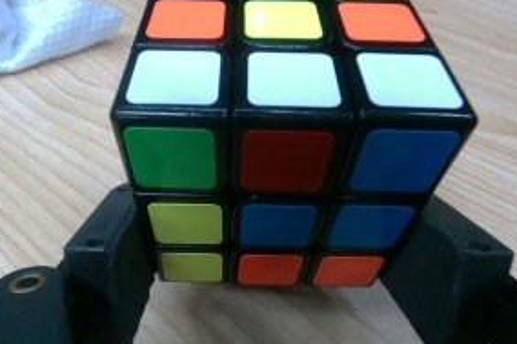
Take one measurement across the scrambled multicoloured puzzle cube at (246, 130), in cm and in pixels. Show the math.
Physical span ≈ 5.3 cm
Edges: (113, 130), (472, 130)
Span in pixels = 472 - 113 = 359 px
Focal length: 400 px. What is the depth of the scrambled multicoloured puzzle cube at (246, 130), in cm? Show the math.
Depth = focal length · physical span / span in pixels = 400 · 5.3 / 359 = 5.9 cm
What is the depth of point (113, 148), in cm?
15.7
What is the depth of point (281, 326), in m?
0.115
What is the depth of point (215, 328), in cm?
11.5
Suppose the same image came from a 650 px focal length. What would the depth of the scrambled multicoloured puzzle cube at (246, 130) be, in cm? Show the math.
Depth = focal length · physical span / span in pixels = 650 · 5.3 / 359 = 9.6 cm
